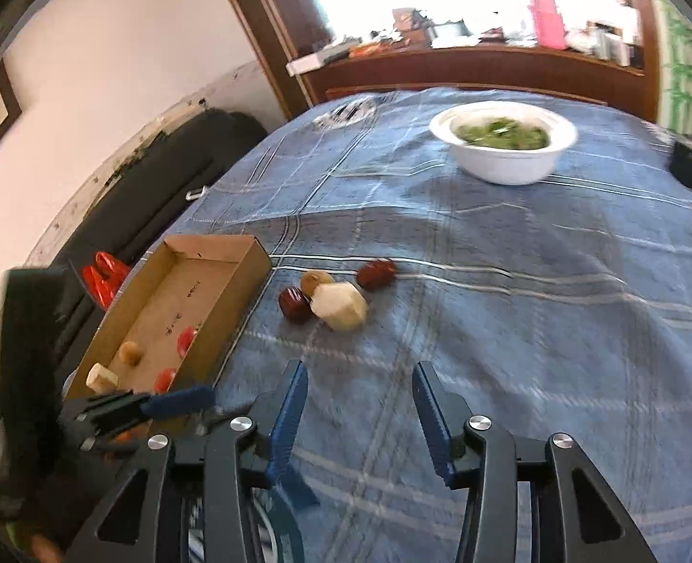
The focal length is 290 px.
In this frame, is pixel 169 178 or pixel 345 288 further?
pixel 169 178

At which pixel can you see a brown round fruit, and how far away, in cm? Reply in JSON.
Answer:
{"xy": [318, 282], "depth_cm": 21.6}

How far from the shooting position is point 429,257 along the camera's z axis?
0.718 feet

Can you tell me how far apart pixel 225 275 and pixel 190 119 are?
1236 mm

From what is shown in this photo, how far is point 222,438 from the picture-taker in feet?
0.218

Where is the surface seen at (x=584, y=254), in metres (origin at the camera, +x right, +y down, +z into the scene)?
(0.177, -0.022, 0.164)

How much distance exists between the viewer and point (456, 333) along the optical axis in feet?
0.564

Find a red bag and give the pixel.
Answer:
(104,275)

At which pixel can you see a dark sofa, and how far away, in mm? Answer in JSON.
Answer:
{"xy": [161, 180], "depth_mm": 988}

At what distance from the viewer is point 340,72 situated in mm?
844

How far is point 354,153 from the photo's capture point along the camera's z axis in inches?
15.16

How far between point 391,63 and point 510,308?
83.3 cm

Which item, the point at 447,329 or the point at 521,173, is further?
the point at 521,173

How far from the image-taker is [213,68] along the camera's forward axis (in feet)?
3.640

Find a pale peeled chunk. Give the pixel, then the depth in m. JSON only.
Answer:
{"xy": [340, 306], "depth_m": 0.189}

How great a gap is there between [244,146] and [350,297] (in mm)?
1241

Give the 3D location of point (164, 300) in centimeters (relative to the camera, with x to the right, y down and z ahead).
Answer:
(-22.5, 2.2, 31.2)

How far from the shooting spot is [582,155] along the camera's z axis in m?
0.242

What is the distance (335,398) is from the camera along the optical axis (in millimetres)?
173

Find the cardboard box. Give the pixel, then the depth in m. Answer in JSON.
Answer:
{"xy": [251, 275], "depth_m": 0.254}

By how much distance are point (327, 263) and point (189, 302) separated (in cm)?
16.4
